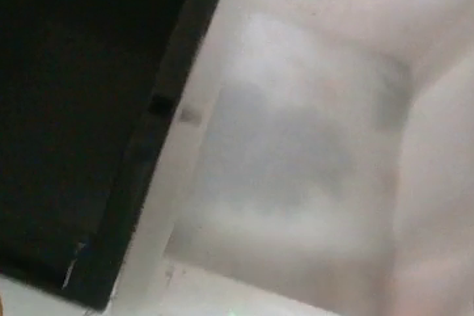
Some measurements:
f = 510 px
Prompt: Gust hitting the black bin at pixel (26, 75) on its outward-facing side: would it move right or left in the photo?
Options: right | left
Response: right

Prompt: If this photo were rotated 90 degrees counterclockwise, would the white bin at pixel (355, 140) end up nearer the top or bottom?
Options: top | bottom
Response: top

